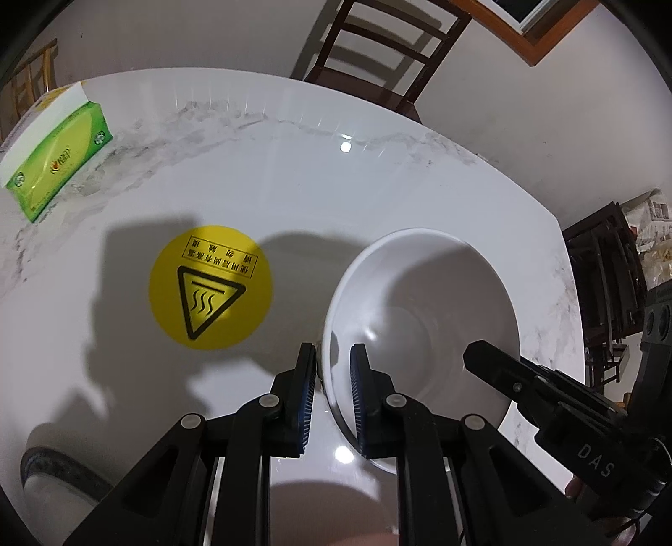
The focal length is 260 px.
depth to the white marble table located at (294, 177) (cm) = 23.1
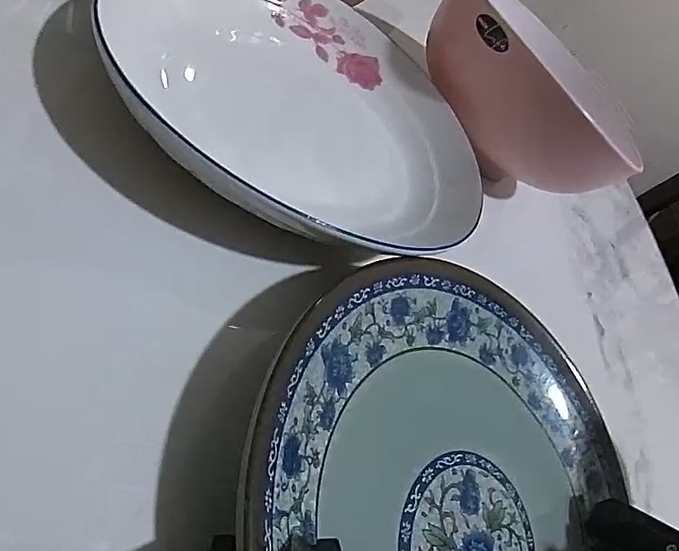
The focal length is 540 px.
depth to the blue-flowered plate located at (457, 453) (cm) = 17.0
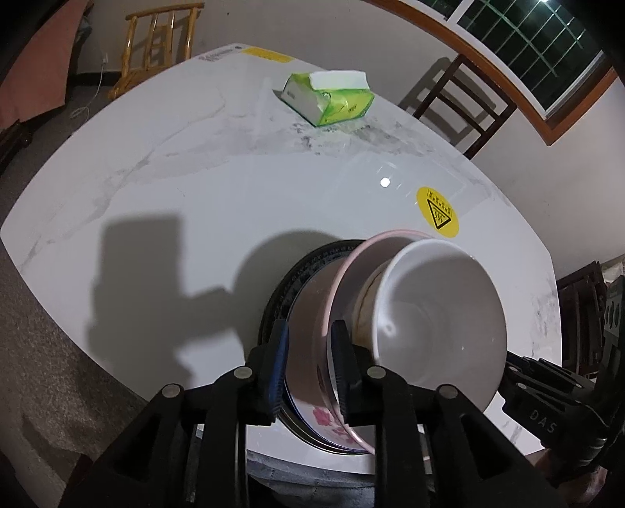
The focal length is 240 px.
depth to point (455, 217) (cm) = 36.5
